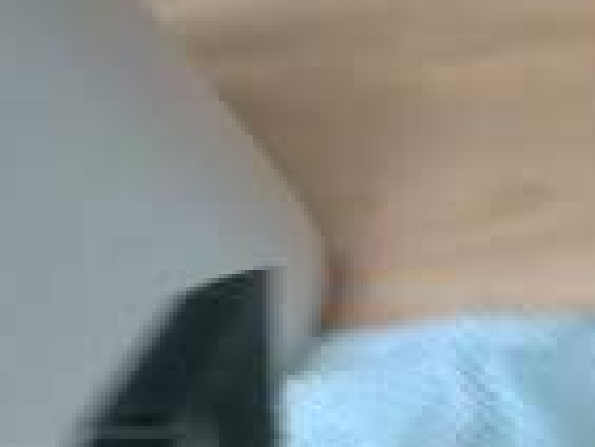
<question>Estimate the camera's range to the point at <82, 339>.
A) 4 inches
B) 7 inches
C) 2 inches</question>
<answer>B</answer>
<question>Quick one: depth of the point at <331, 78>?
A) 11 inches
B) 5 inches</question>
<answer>A</answer>
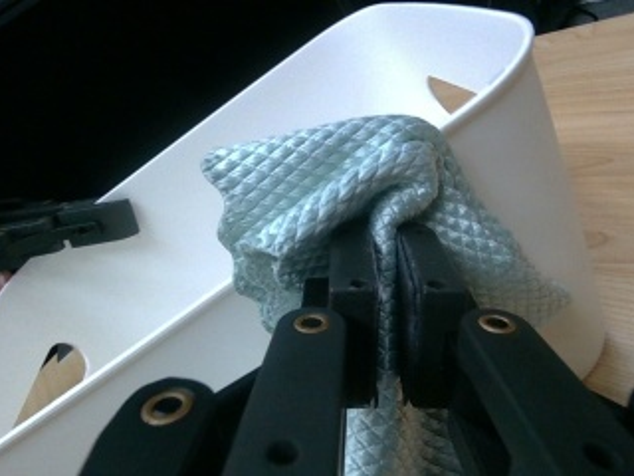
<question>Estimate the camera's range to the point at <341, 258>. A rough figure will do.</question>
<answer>3 inches</answer>
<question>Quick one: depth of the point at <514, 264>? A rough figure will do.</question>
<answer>4 inches</answer>
